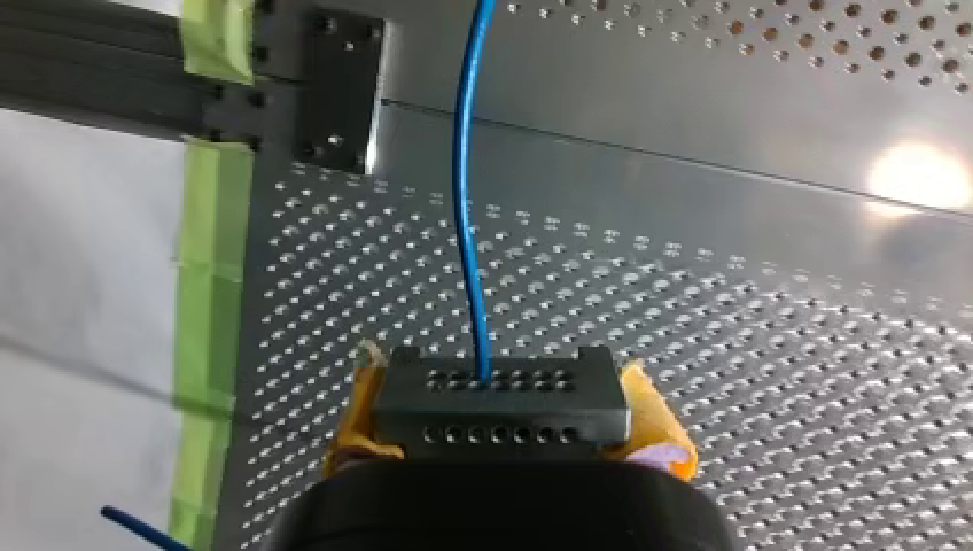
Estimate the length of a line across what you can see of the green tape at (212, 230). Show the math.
Real size ≈ 5.0 cm
Opposite edges: (176, 342), (238, 347)
Apparent size = √((238 - 176)² + (347 - 342)²) = 62 px
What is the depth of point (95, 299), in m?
0.538
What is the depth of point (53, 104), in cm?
50.2
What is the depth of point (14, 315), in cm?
56.0
